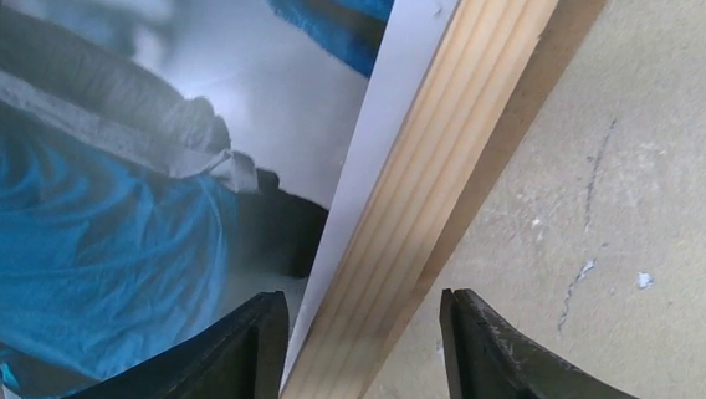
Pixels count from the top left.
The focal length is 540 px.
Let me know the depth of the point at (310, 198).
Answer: 15.7 centimeters
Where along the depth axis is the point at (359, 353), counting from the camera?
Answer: 14.8 centimeters
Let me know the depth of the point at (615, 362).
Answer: 18.0 centimeters
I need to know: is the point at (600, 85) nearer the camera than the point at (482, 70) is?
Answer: no
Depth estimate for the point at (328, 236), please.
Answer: 16.0 centimeters
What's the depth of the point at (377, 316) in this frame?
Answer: 14.4 centimeters
